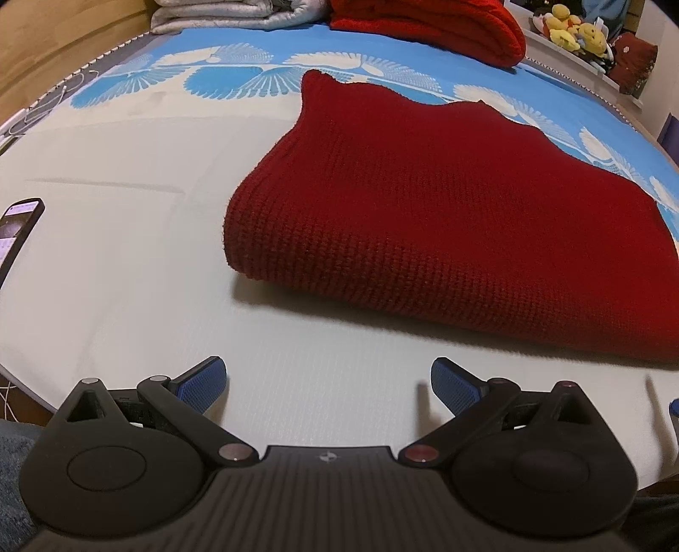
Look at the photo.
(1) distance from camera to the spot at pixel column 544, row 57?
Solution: 887 mm
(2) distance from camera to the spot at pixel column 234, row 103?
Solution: 355 mm
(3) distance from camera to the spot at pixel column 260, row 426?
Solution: 153 mm
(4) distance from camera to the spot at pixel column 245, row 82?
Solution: 400 mm
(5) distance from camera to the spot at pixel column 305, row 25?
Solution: 684 mm
